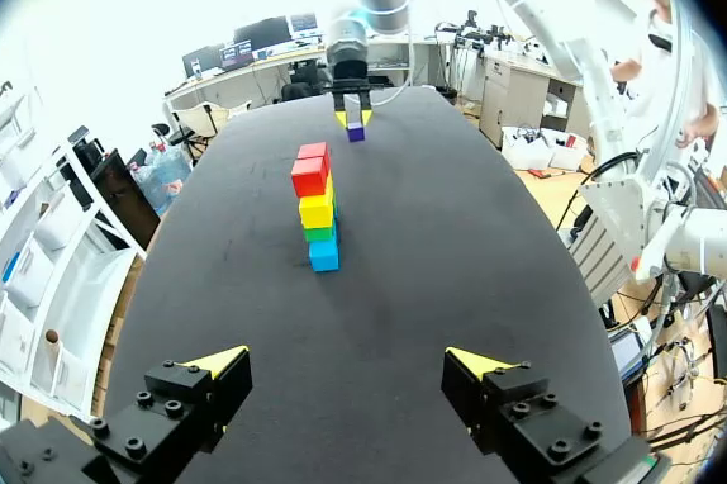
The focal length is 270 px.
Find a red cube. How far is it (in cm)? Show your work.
Position in the image: (309, 172)
Opposite edges: (291, 179), (327, 175)
Size in the image = √((327 − 291)² + (179 − 175)²) = 36 px
Real size ≈ 3.5 cm
Depth = focal length × real size / size in the image = 270 × 3.5 / 36 = 26.2 cm
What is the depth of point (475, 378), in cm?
8.1
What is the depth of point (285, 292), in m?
0.31
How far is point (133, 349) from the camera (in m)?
0.27
